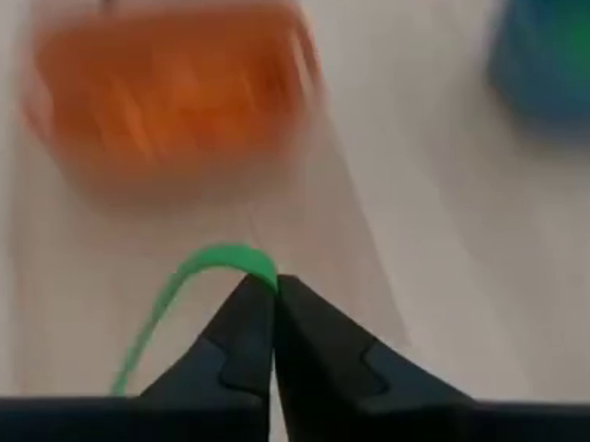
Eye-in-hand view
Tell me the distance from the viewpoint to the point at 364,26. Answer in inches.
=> ~13.9 inches.
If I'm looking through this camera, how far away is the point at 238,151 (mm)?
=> ~262 millimeters.
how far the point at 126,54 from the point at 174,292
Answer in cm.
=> ~15.6 centimeters.
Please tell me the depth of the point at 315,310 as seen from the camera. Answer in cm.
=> ~8.6 centimeters.
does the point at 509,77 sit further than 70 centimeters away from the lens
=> No.
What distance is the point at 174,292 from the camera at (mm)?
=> ~247 millimeters.
